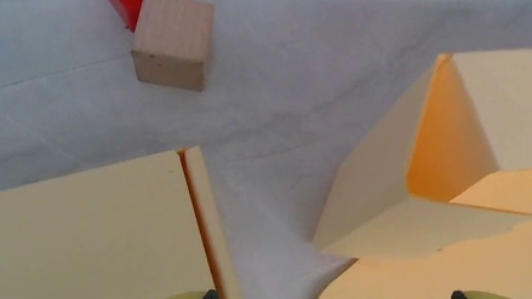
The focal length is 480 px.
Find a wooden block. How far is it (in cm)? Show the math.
Location: (172, 38)
Endpoints: (134, 34), (209, 47)
Size in the image = sqrt((209 - 134)^2 + (47 - 34)^2) = 76 px
Physical size: about 3.1 cm
Depth = focal length * physical size / size in the image = 480 * 3.1 / 76 = 19.6 cm
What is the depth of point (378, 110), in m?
0.249
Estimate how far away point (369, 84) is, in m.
0.253
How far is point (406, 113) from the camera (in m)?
0.153
